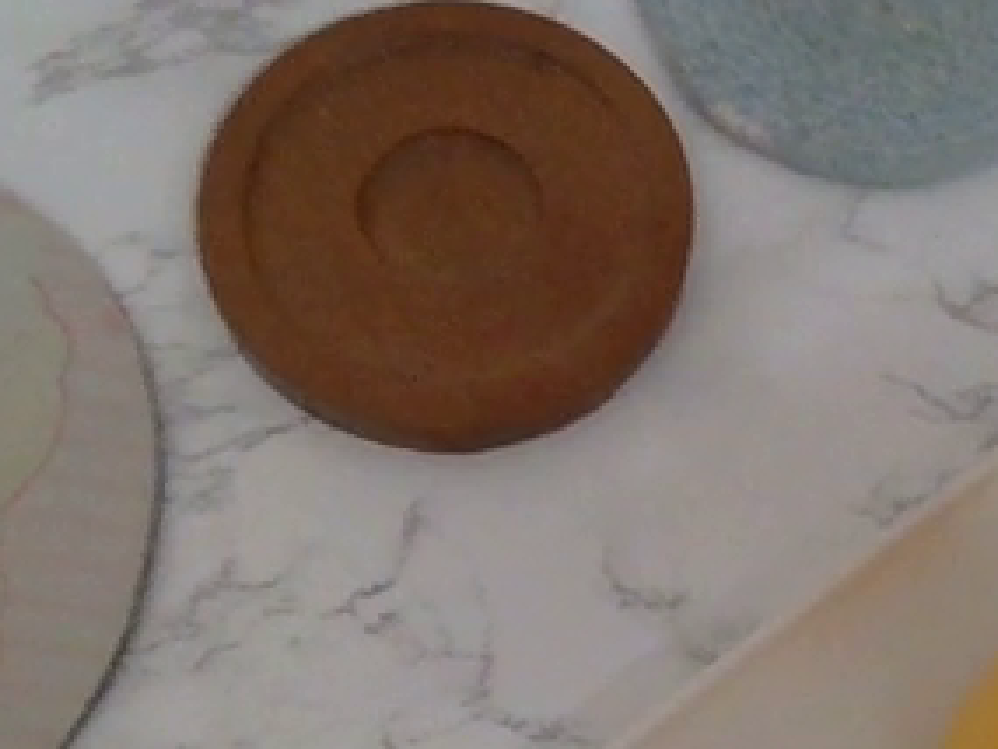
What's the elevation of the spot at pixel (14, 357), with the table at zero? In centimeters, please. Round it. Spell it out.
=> zero centimetres
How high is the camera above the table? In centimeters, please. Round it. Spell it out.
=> twenty-seven centimetres
